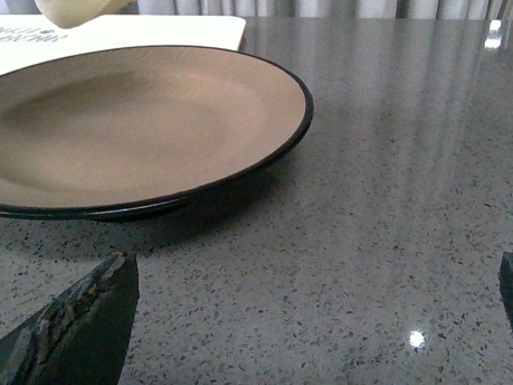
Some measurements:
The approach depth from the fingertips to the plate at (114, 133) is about 19.3cm.
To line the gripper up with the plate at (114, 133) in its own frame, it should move 11.5cm left and 6.2cm down.
